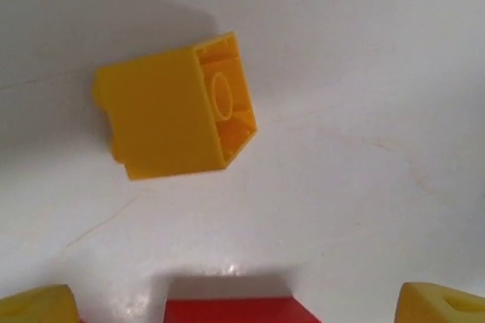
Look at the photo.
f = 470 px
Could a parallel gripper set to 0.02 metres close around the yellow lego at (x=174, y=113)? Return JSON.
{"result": false}
